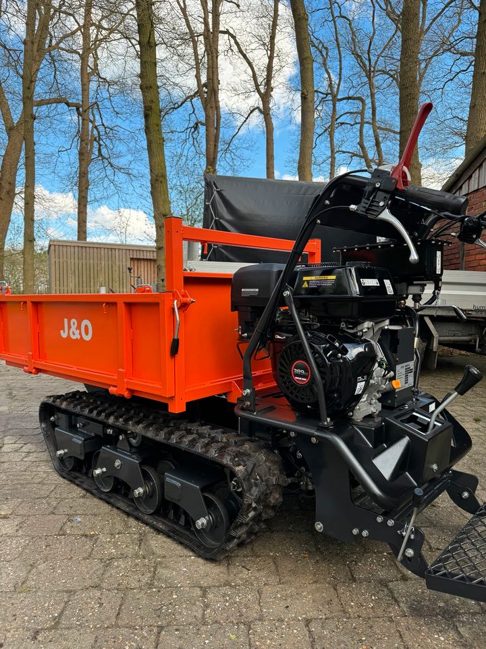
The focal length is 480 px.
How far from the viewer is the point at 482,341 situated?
7820mm

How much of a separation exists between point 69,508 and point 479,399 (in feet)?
18.8

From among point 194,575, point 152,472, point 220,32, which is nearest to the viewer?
point 194,575

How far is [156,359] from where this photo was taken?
2891 millimetres

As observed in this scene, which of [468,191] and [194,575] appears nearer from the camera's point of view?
[194,575]

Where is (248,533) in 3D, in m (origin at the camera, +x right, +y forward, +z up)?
(0.03, 2.87, -1.24)

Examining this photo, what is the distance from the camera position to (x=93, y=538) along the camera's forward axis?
10.2 ft

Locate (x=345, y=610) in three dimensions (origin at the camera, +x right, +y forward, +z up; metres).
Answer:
(0.51, 2.42, -1.43)

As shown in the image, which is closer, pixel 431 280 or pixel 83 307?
pixel 431 280

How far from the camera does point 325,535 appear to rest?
312cm

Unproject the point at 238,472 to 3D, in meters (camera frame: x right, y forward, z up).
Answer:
(-0.02, 2.60, -0.79)

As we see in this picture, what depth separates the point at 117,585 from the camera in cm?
263

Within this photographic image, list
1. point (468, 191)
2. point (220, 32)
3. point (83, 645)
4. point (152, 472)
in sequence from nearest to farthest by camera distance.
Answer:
point (83, 645), point (152, 472), point (468, 191), point (220, 32)

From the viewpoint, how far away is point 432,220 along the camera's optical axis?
270 centimetres

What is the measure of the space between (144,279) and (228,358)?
1624 cm

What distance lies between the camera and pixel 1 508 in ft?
11.6

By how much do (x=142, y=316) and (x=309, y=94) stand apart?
30.5ft

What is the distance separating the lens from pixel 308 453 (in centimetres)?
259

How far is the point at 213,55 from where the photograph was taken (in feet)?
45.4

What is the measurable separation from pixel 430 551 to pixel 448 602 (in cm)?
50

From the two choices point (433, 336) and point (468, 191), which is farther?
point (468, 191)

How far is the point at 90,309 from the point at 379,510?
231cm

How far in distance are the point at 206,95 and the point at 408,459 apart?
1415 centimetres
